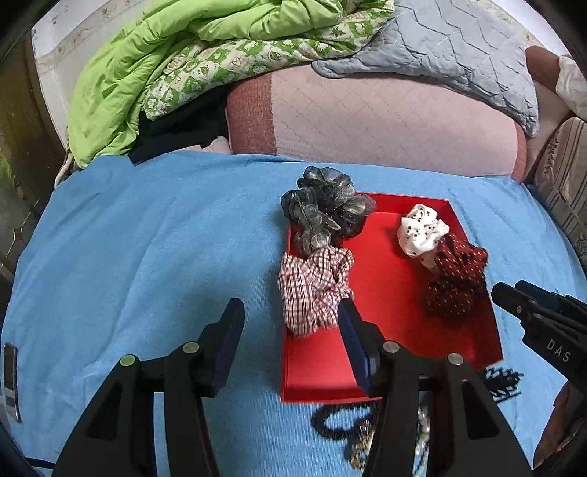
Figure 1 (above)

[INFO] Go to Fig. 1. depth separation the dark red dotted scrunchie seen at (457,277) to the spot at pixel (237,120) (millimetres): 193
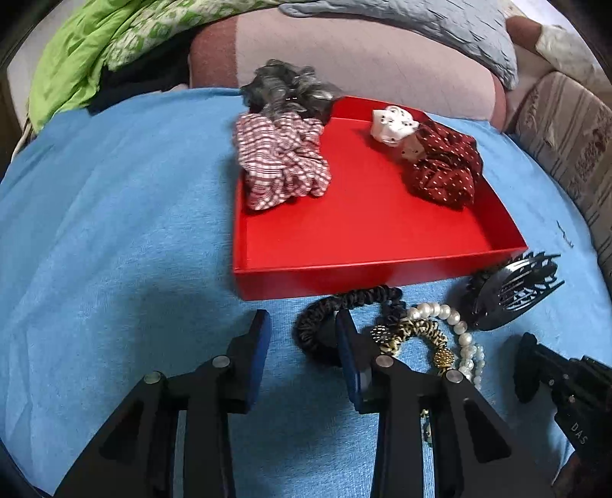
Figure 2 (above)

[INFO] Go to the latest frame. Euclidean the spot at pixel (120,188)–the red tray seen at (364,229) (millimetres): 224
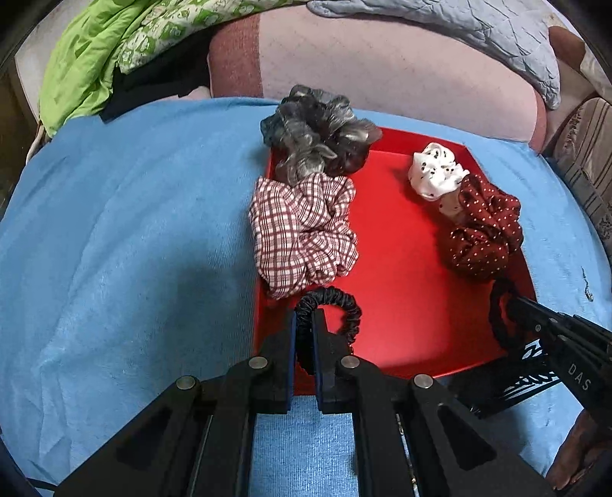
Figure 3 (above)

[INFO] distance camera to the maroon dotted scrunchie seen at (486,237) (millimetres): 155
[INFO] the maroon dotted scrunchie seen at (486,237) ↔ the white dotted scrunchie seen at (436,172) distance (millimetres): 74
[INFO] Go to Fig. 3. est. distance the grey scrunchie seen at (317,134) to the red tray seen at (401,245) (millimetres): 112
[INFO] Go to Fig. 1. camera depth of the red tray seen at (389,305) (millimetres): 221
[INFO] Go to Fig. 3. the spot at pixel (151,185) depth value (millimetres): 208
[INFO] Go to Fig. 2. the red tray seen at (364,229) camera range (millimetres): 167
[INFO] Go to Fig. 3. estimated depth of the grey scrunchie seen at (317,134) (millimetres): 160
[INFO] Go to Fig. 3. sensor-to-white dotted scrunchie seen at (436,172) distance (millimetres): 181
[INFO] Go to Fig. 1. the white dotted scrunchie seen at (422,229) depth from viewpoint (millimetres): 237
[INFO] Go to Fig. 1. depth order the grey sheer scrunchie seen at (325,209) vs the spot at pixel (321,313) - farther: grey sheer scrunchie seen at (325,209)
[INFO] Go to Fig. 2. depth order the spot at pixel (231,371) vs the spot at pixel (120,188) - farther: spot at pixel (120,188)
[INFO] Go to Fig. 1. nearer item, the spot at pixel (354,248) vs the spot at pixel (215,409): spot at pixel (215,409)
